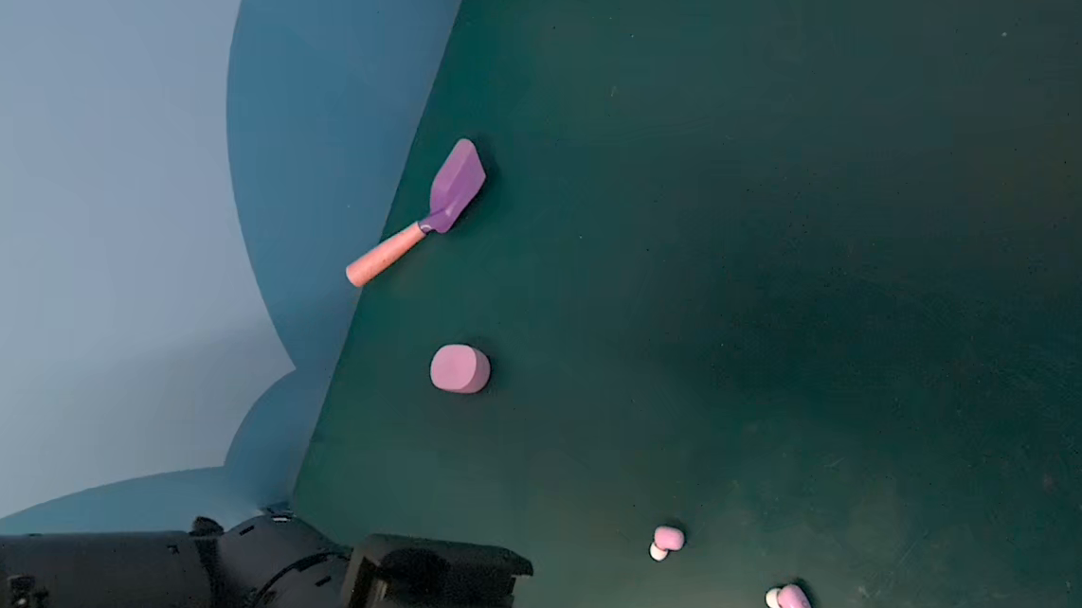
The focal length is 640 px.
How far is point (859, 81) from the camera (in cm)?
46.0
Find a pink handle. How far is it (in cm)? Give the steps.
Pixel: (398, 243)
Endpoints: (349, 281), (419, 227)
Span in the image = √((419 - 349)² + (281 - 227)²) = 88 px
Real span ≈ 9.8 cm
Distance = focal length · real span / span in the image = 640 · 9.8 / 88 = 71.3 cm
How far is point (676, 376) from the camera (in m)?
0.49
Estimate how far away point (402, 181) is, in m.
0.77
